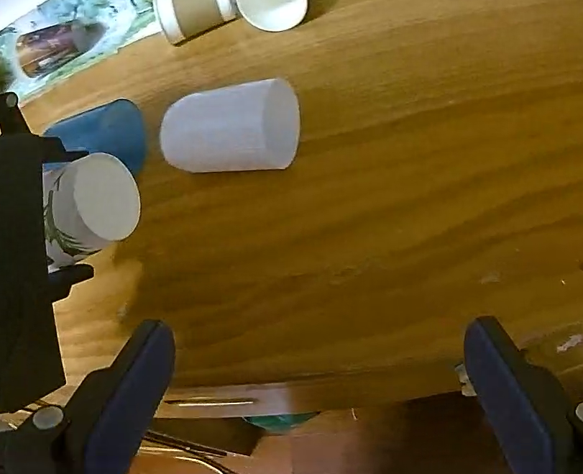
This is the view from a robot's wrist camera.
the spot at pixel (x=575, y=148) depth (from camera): 24 centimetres
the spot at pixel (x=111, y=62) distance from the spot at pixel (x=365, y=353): 51 centimetres
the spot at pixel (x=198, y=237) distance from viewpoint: 30 centimetres
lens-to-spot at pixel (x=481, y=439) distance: 77 centimetres
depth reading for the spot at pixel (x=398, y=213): 26 centimetres
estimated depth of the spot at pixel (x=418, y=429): 83 centimetres
